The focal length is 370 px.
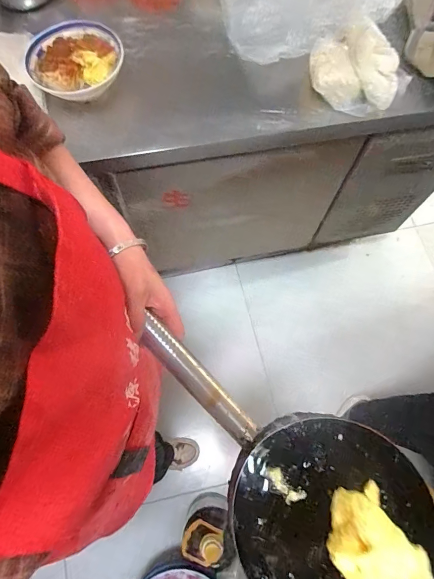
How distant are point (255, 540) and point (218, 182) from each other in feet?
2.533

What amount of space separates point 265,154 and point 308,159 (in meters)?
0.153

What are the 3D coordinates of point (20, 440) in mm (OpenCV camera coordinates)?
(-106, 81, 189)

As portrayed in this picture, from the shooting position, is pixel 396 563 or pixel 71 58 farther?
pixel 71 58

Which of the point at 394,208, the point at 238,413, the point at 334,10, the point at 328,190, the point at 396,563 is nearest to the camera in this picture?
the point at 396,563

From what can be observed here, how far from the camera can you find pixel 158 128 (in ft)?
2.608

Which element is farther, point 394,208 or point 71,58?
point 394,208

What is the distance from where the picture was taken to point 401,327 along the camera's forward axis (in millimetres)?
1535

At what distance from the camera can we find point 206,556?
0.897m

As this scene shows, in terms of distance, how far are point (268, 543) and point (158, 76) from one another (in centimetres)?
93.8

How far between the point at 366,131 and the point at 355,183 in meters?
0.240

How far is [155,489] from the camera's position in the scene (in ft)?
4.090

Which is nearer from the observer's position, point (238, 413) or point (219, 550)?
point (238, 413)

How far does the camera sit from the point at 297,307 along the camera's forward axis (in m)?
1.556

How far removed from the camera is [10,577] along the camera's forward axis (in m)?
0.193

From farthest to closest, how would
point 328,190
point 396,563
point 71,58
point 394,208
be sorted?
point 394,208, point 328,190, point 71,58, point 396,563

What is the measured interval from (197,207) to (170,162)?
22.4 centimetres

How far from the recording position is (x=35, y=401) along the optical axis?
0.201m

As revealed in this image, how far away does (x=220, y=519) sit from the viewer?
1.003 metres

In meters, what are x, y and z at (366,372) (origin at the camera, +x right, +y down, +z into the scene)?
(0.574, 0.319, 1.419)

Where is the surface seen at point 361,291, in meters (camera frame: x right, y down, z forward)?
(0.619, 0.009, 1.594)

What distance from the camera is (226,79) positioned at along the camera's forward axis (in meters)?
0.866

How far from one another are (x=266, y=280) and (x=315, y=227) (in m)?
0.372
